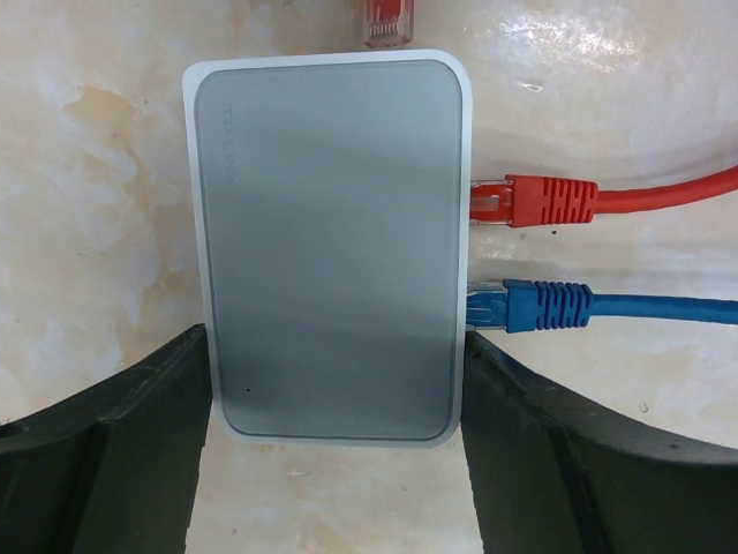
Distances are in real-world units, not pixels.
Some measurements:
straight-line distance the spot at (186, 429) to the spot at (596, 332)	12 centimetres
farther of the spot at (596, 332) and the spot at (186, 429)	The spot at (596, 332)
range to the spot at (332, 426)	14 centimetres
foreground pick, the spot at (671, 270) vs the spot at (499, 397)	The spot at (499, 397)
